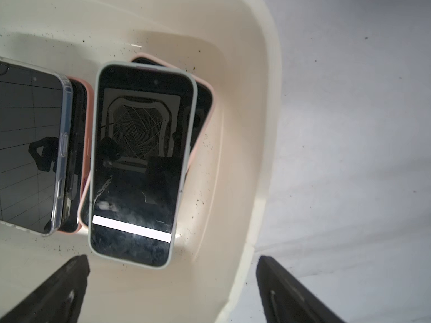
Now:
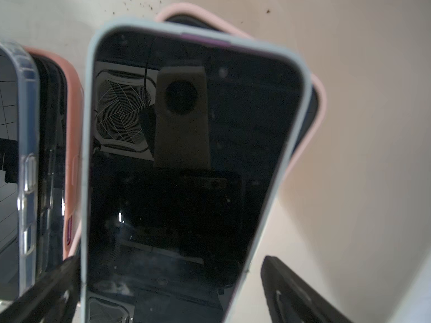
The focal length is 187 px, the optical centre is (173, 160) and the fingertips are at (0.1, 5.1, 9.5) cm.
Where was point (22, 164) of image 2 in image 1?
[61, 137]
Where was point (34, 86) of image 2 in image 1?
[70, 95]
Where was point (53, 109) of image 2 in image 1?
[79, 108]
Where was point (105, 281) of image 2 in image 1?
[103, 201]
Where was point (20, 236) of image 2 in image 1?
[55, 185]
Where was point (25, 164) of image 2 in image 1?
[63, 138]
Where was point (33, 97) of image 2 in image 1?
[69, 101]
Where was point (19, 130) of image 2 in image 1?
[61, 120]
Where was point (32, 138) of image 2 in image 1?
[67, 124]
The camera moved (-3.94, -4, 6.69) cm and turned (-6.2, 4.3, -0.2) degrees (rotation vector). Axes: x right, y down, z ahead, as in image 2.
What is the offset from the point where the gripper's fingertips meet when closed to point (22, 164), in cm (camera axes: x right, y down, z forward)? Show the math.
Match in image 1: (61, 137)
Lens distortion: small
Corrected for the turn = (61, 137) rotated by (6.2, -4.3, 0.2) degrees = (39, 114)
Disparity in y = 114 − 164 = -50 px
Pixels from centre = 114 − 160 = -46 px
Depth = (focal length × move down − pixels from centre × move ahead) / disparity = (187 × (-4) − (-46) × 6.69) / (-50) = (-748 − (-307.74)) / (-50) = -440.26 / (-50) = 8.8 cm
Right of the camera = (x − centre x) × depth / focal length = (22 − 173) × 8.8 / 187 = -7.1 cm
Down from the camera = (y − centre y) × depth / focal length = (164 − 160) × 8.8 / 187 = 0.2 cm
From the fingertips = (right, down, depth) − fingertips = (-7.1, 0.2, 8.8) − (0.1, 5.1, 9.5) = (-7.2, -4.9, -0.7) cm
Is that point where the fingertips would close? no
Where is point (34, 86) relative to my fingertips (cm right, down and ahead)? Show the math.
Match in image 1: (70, 95)
Lens distortion: small, but non-square pixels can throw off triangulation
Depth ≈ 8.9 cm
Right of the camera ≈ -6.6 cm
Down from the camera ≈ -3.3 cm
From the fingertips = (right, down, depth) − fingertips = (-6.6, -3.3, 8.9) − (0.1, 5.1, 9.5) = (-6.7, -8.4, -0.6) cm
Is that point where the fingertips would close? no
